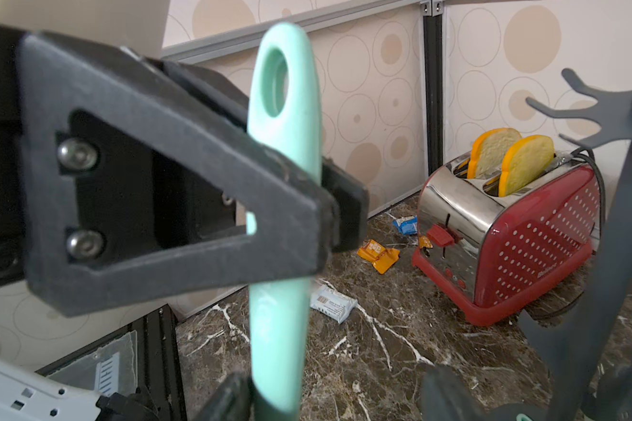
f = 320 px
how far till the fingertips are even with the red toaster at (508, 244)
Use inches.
11.8 in.
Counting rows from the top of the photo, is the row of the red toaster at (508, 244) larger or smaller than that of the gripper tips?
Smaller.
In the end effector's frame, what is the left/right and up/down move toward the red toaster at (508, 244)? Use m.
0.223 m right and 0.152 m down.
